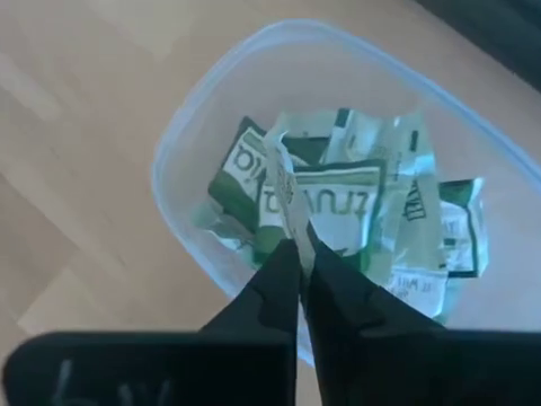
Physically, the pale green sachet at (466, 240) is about 4 cm in length.
